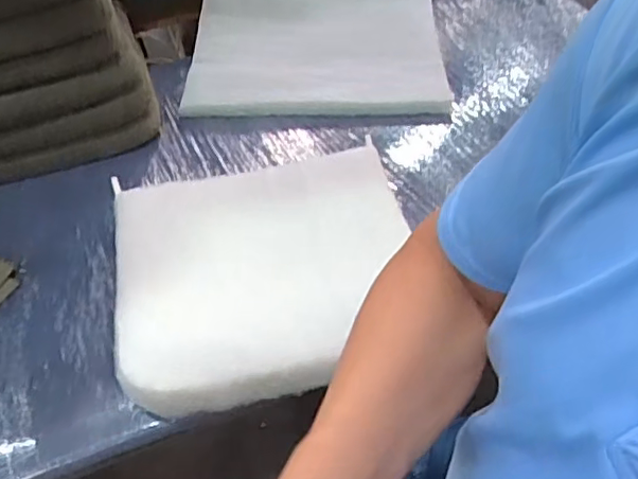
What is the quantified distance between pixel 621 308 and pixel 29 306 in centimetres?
93.9

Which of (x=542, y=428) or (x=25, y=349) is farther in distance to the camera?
(x=25, y=349)

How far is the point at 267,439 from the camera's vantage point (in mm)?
1532

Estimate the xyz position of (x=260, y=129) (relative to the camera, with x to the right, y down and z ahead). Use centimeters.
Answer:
(-12.1, -22.5, 127.3)

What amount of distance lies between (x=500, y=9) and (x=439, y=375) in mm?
1301

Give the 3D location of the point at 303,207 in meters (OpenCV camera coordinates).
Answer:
(-0.025, -0.053, 1.019)

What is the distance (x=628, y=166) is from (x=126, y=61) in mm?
1084

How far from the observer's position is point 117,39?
3.818 ft

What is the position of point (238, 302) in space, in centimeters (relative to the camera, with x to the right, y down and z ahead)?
(-11.7, 9.2, 90.5)

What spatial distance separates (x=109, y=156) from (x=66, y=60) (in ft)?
0.660

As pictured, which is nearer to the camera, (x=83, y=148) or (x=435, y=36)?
(x=83, y=148)

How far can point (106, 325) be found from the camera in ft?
3.172

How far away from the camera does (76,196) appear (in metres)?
1.170

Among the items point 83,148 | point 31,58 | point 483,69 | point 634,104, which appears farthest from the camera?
point 483,69

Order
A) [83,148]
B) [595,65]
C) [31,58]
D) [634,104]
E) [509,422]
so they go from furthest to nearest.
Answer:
1. [83,148]
2. [31,58]
3. [509,422]
4. [595,65]
5. [634,104]

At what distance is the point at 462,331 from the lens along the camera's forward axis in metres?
0.418

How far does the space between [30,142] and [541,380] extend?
1.068 meters

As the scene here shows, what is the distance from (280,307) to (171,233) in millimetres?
214

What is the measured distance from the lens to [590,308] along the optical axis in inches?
10.34

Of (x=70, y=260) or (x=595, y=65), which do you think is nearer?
(x=595, y=65)

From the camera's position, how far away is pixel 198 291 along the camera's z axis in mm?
912

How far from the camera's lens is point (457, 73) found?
1.320m

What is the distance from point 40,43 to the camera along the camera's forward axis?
40.40 inches
